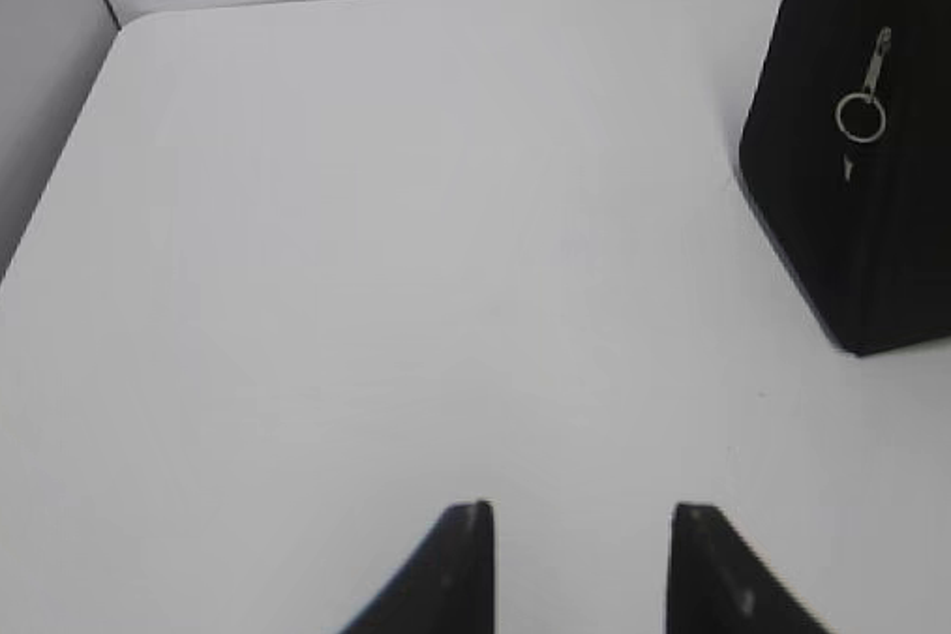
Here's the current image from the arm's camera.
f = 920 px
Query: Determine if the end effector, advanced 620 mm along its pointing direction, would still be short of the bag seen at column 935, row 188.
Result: No.
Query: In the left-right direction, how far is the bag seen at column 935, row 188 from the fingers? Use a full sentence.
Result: The lateral move that lines the hand up with the bag seen at column 935, row 188 is 143 mm to the right.
